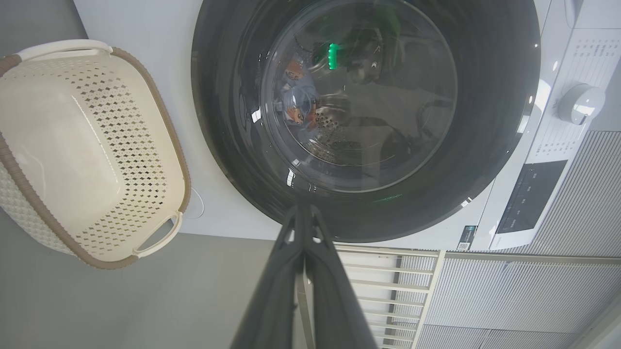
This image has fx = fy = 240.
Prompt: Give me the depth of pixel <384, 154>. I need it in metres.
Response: Its depth is about 0.383 metres.

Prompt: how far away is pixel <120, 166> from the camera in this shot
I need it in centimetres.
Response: About 42.8 centimetres from the camera.

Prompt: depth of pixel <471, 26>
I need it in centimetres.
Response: I'd estimate 26.5 centimetres.

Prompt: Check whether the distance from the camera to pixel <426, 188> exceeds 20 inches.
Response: No

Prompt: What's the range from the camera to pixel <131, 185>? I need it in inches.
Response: Roughly 17.2 inches.

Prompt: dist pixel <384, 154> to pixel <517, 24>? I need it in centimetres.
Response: Best guess: 22.3 centimetres.

